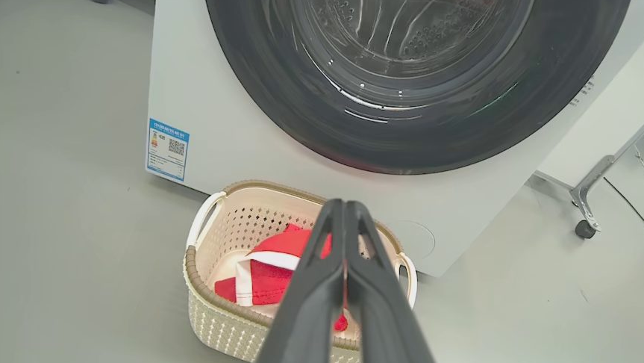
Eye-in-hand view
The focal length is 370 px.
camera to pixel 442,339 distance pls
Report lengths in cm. 61.8 cm
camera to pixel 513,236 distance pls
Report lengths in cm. 93.3 cm
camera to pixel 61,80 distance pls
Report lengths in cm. 78.5 cm
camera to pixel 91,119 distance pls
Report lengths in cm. 73.0 cm
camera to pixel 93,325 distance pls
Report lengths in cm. 46.8 cm
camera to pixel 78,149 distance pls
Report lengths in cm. 66.6 cm
